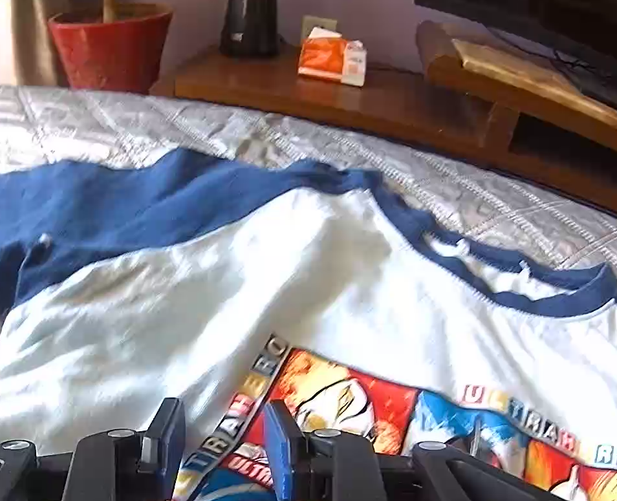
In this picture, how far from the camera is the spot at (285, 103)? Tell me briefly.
Looks like 819 mm.
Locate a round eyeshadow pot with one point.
I don't see a round eyeshadow pot.
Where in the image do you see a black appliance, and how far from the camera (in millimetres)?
(251, 3), 913 mm
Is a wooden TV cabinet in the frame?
yes
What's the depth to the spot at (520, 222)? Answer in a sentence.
I'd say 313 mm.
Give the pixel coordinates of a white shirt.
(202, 282)
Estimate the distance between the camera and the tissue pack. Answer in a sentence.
The tissue pack sits about 898 mm away.
